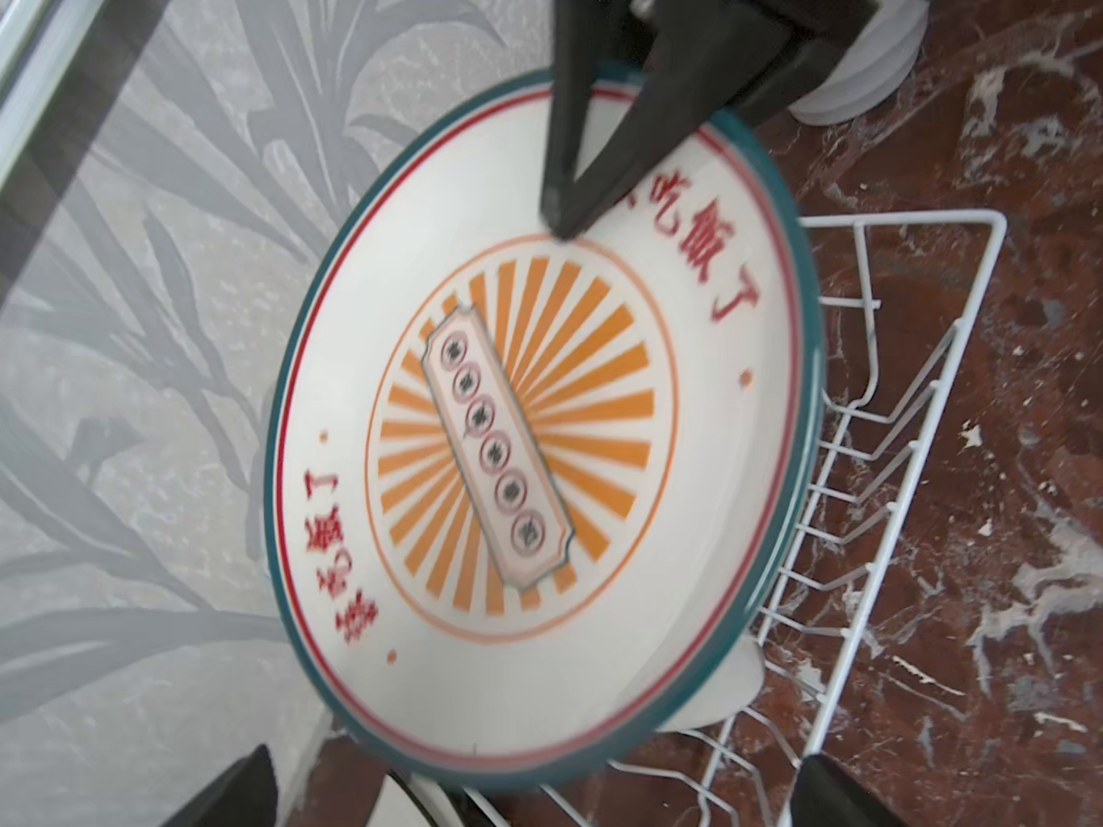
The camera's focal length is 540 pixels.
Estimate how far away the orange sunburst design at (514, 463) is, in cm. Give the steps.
Real size ≈ 12.1 cm
Edges: (471, 638), (570, 244)
Size in the image = sqrt((570 - 471)^2 + (638 - 244)^2) = 406 px
Depth = focal length * real size / size in the image = 540 * 12.1 / 406 = 16.1 cm
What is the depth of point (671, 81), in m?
0.12
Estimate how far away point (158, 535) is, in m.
0.44
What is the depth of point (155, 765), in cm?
48.7
